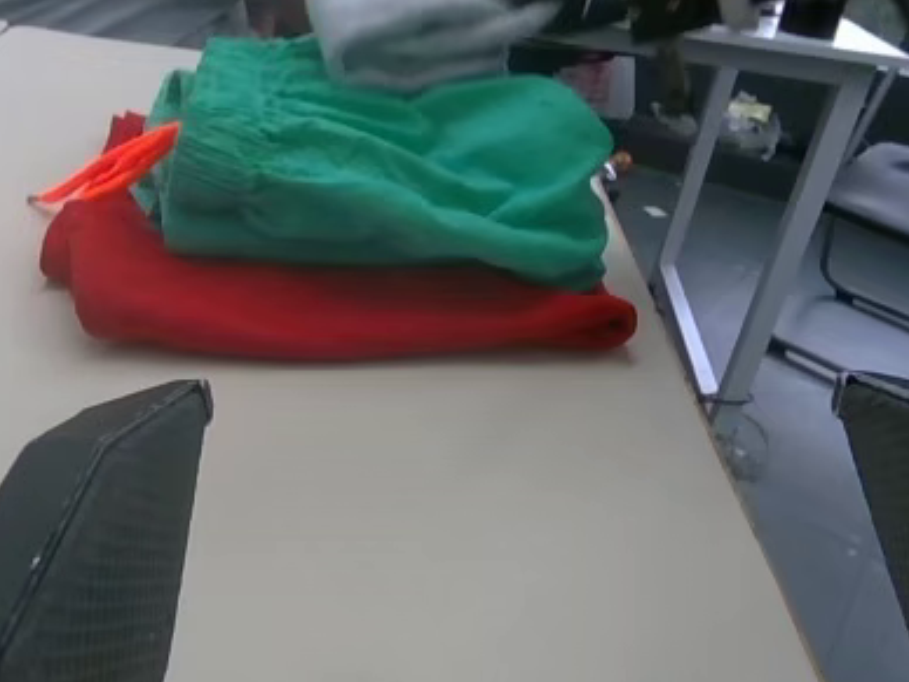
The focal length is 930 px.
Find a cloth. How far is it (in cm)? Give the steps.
Pixel: (294, 167)
Opposite edges: (178, 140), (591, 176)
Apparent size = √((591 - 178)² + (176 - 140)²) = 415 px
True size ≈ 15.5 cm
Distance = focal length × true size / apparent size = 930 × 15.5 / 415 = 34.7 cm
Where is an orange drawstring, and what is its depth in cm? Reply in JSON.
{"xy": [132, 158], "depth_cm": 35.6}
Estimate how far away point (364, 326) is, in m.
0.322
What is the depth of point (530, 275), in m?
0.354
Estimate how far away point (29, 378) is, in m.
0.285
